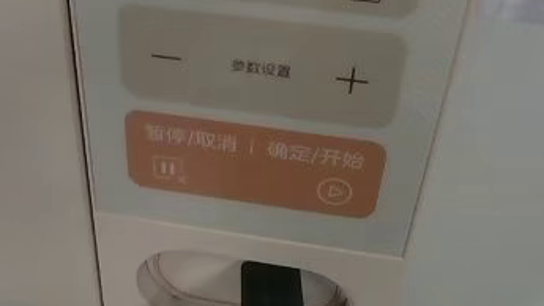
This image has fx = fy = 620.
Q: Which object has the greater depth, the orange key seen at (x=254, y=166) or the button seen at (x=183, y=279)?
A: I'd go with the button.
